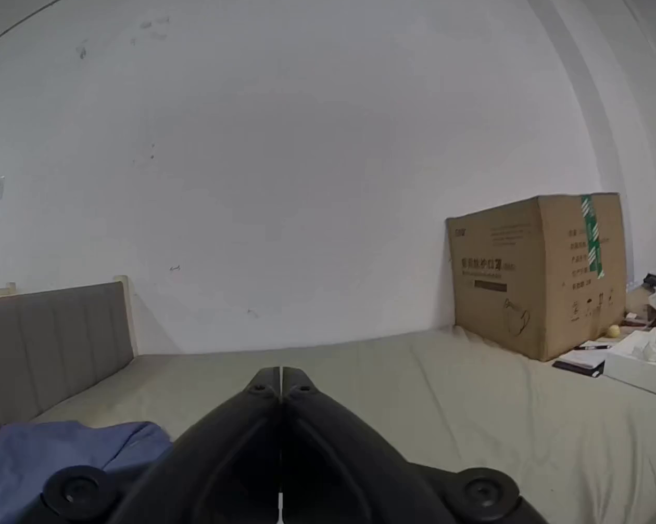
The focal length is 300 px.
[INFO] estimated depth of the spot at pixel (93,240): 113.3 centimeters
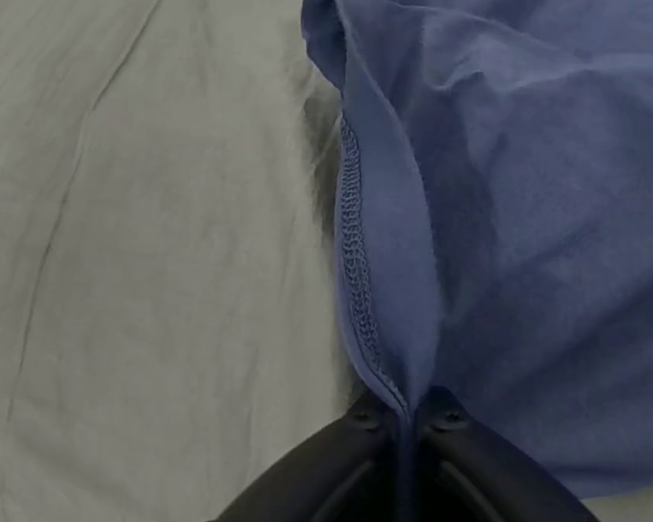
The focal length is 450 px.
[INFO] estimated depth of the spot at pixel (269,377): 13.0 centimeters
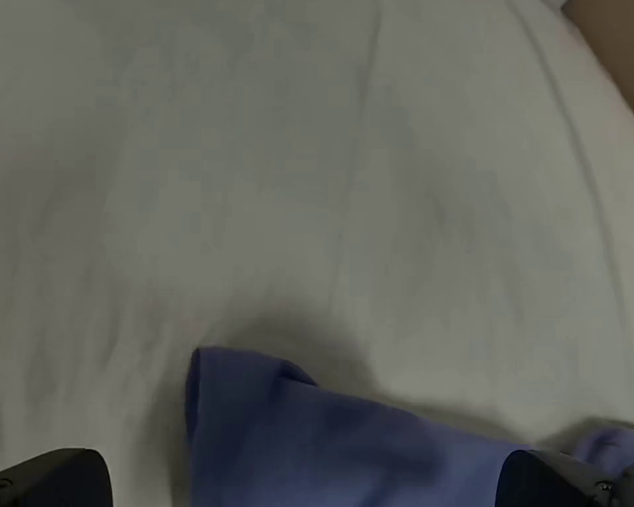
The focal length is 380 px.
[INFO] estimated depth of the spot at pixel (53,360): 9.6 centimeters
